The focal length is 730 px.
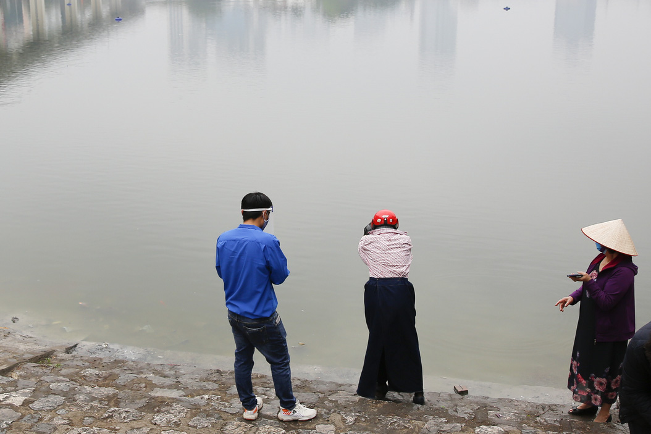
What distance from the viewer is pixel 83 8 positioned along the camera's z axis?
172ft

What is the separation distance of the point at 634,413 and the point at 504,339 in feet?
12.9

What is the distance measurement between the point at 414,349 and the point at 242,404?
136 cm

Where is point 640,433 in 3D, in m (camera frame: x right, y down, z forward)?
(1.58, 1.10, 4.03)

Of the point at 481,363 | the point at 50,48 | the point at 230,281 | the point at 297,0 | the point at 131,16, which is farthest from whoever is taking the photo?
the point at 297,0

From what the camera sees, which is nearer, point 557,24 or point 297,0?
point 557,24

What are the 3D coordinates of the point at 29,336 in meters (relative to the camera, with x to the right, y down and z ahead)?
(-3.04, 1.23, 7.21)

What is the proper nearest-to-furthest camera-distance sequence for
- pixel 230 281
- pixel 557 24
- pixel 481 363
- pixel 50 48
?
1. pixel 230 281
2. pixel 481 363
3. pixel 50 48
4. pixel 557 24

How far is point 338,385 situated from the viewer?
626cm

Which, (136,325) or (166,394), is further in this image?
(136,325)

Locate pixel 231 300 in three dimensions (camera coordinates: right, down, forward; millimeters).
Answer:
(-644, 569, 4943)

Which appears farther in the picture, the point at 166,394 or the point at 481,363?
the point at 481,363

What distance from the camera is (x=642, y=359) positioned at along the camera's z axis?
3812mm

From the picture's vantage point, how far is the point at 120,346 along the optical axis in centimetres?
704

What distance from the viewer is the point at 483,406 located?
5.90 m

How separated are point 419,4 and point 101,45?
1060 inches

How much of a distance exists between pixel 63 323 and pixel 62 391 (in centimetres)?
229

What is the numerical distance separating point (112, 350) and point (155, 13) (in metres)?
43.8

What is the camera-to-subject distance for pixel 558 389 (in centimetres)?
663

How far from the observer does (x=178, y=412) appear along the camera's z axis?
208 inches

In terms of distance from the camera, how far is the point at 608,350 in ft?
18.0

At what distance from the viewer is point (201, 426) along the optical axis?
510 centimetres

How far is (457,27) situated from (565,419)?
3383 centimetres
